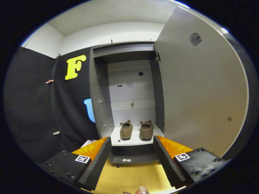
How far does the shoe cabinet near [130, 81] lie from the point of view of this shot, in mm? That's 651 mm.
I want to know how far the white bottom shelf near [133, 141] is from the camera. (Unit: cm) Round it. The camera is 42 cm from the white bottom shelf near [133, 141].
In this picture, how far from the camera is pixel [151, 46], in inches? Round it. It's roughly 15 in from the lens.
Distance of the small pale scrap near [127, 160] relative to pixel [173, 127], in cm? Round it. It comes to 39 cm.
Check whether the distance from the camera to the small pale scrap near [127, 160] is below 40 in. yes
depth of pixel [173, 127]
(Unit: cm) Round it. Close to 31 cm.
